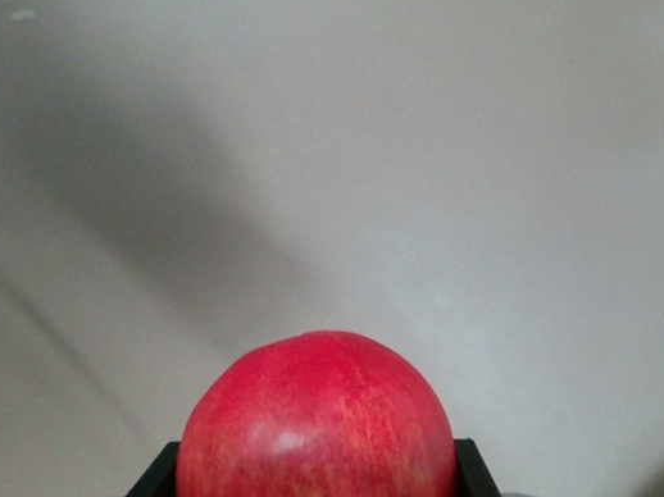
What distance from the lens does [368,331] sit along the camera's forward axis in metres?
0.326

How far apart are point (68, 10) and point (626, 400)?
1.450 ft

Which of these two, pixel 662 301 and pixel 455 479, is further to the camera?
pixel 662 301

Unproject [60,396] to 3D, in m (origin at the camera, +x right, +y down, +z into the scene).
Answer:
(-0.173, 0.095, 0.318)

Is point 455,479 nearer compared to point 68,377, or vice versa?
point 455,479

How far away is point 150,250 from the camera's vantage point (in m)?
0.313

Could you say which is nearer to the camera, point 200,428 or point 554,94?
point 200,428

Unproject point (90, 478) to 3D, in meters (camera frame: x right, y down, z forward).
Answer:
(-0.159, 0.151, 0.324)

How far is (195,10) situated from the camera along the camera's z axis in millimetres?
302

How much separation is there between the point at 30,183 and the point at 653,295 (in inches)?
16.29

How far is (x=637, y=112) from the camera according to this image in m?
0.324

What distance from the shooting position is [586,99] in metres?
0.321

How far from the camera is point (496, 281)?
0.328m

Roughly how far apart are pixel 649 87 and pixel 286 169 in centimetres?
24.6

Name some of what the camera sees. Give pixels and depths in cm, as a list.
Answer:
- pomegranate (315,457): 10.1 cm

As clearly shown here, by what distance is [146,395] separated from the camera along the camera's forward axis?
32.1 cm

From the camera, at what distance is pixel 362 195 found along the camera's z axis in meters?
0.318

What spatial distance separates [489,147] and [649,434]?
242mm
